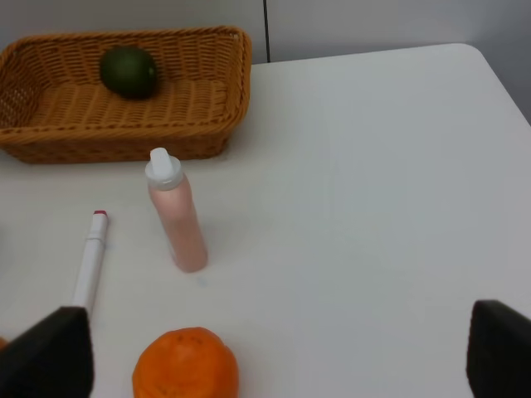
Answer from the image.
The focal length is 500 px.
- how far do the fingers have to go forward to get to the pink bottle
- The pink bottle: 246 millimetres.
- If the hand keeps moving straight where it points, how far until the fingertips are level with the tangerine?
- Roughly 172 millimetres ahead of the tips.
- Please state the horizontal and vertical adjustment that aligns the gripper's axis with the tangerine.
- Move 56 millimetres left and 156 millimetres down to align with the tangerine.
- how far left or right do the fingers have to go to be in line with the pink bottle
- From here, 68 millimetres left.
